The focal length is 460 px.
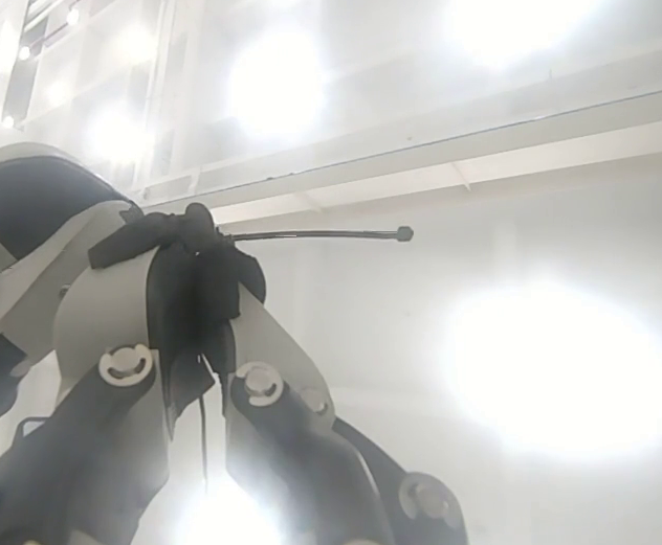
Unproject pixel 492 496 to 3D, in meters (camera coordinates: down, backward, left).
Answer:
(2.196, -5.251, -1.454)

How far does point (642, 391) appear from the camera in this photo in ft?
16.598

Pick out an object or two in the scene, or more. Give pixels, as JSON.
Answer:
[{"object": "small knob", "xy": [403, 232]}, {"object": "zip tie", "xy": [313, 232]}]

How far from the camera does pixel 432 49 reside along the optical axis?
234.91 inches

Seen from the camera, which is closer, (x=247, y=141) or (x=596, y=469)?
(x=596, y=469)

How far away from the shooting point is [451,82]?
5779mm

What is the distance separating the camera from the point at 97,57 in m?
8.294

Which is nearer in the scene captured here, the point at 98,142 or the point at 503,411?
the point at 503,411

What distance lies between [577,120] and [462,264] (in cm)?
171.1

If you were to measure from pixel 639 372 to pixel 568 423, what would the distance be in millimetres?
733

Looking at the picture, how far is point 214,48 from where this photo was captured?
785.9 cm

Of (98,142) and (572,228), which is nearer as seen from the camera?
(572,228)

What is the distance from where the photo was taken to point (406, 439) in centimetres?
568.4

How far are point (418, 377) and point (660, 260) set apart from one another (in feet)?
7.862

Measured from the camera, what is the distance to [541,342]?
17.722 feet

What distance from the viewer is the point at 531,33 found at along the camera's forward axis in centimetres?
549.9

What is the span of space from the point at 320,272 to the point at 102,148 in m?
5.081

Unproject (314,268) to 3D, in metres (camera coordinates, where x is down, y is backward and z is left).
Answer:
(-0.066, -6.575, 0.309)
